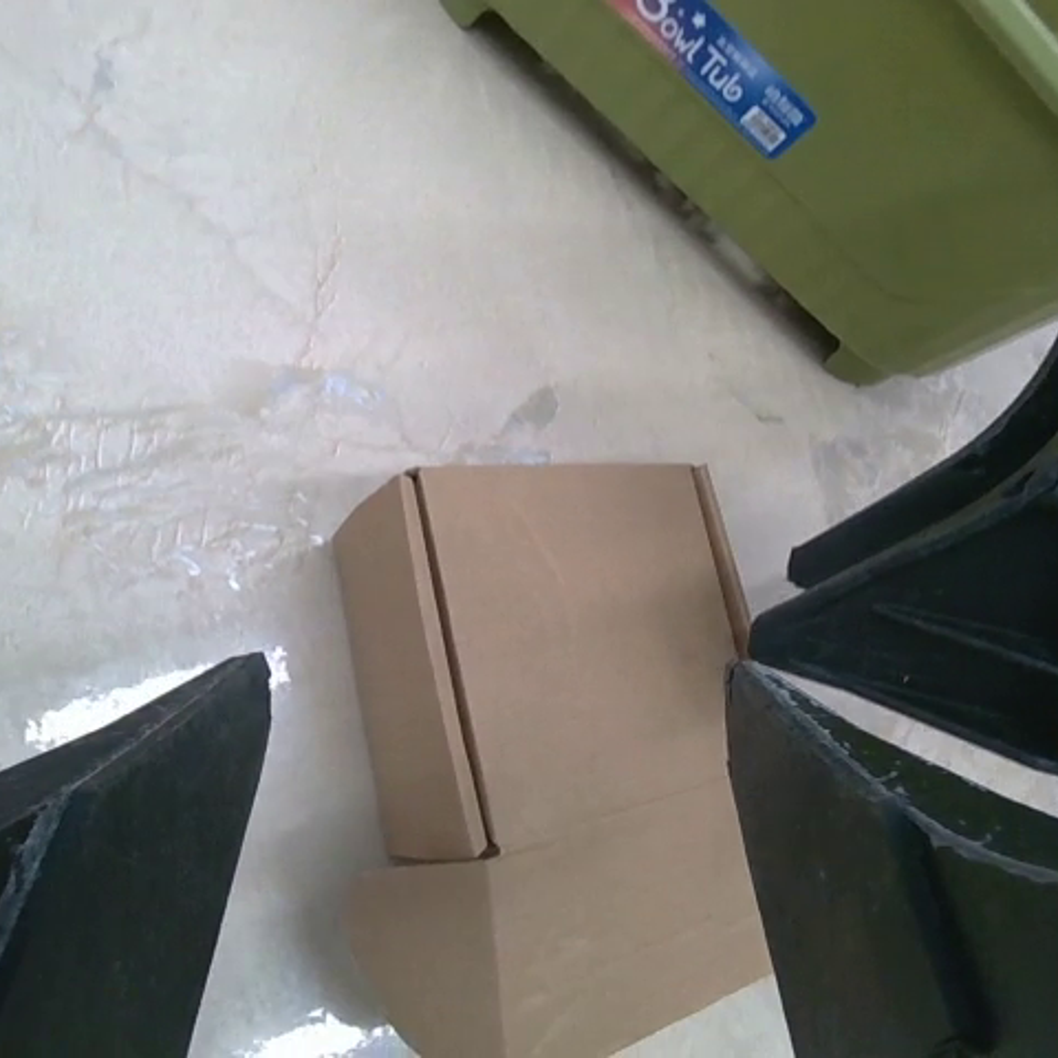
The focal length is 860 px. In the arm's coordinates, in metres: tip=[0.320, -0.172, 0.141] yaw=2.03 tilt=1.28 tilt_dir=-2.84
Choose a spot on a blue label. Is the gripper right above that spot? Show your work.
Blue label: pixel (695, 38)
Spot straight below the gripper: (297, 767)
Error right in the image ≈ 0.102 m
Error up in the image ≈ 0.274 m
Image right, in the arm's axes = (cos(yaw), sin(yaw)) = (cos(2.03), sin(2.03)) = (-0.443, 0.896)
Image up, in the arm's axes = (-sin(yaw), cos(yaw)) = (-0.896, -0.443)
Move = error right · image right + error up · image up = 0.102 · (-0.443, 0.896) + 0.274 · (-0.896, -0.443) = (-0.291, -0.030) m
Goal = tip + move = (0.320, -0.172) + (-0.291, -0.030) = (0.029, -0.202) m
Length of the move = √((-0.291)² + (-0.030)²) = 0.293 m
Lined up (within 0.02 m)? 0.293 ≥ 0.02, so no
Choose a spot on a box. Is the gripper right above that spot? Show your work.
Box: pixel (549, 616)
Spot straight below the gripper: (297, 767)
Error right in the image ≈ 0.050 m
Error up in the image ≈ 0.038 m
Image right, in the arm's axes = (cos(yaw), sin(yaw)) = (cos(2.03), sin(2.03)) = (-0.443, 0.896)
Image up, in the arm's axes = (-sin(yaw), cos(yaw)) = (-0.896, -0.443)
Move = error right · image right + error up · image up = 0.050 · (-0.443, 0.896) + 0.038 · (-0.896, -0.443) = (-0.056, 0.028) m
Goal = tip + move = (0.320, -0.172) + (-0.056, 0.028) = (0.264, -0.144) m
Length of the move = √((-0.056)² + 0.028²) = 0.063 m
Lined up (within 0.02 m)? 0.063 ≥ 0.02, so no
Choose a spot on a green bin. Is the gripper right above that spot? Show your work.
Green bin: pixel (940, 181)
Spot straight below the gripper: (297, 767)
Error right in the image ≈ 0.197 m
Error up in the image ≈ 0.223 m
Image right, in the arm's axes = (cos(yaw), sin(yaw)) = (cos(2.03), sin(2.03)) = (-0.443, 0.896)
Image up, in the arm's axes = (-sin(yaw), cos(yaw)) = (-0.896, -0.443)
Move = error right · image right + error up · image up = 0.197 · (-0.443, 0.896) + 0.223 · (-0.896, -0.443) = (-0.287, 0.078) m
Goal = tip + move = (0.320, -0.172) + (-0.287, 0.078) = (0.033, -0.094) m
Length of the move = √((-0.287)² + 0.078²) = 0.297 m
Lined up (within 0.02 m)? 0.297 ≥ 0.02, so no
